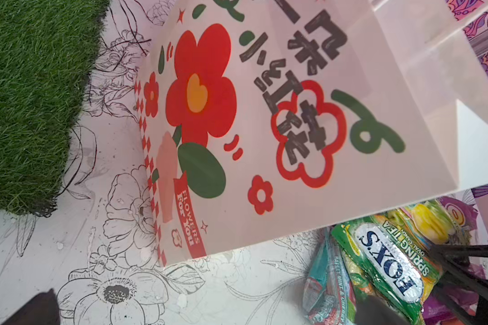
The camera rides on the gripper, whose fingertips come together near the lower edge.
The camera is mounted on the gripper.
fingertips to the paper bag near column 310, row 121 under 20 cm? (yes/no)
Yes
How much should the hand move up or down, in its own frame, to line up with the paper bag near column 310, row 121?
Up by 2.6 cm
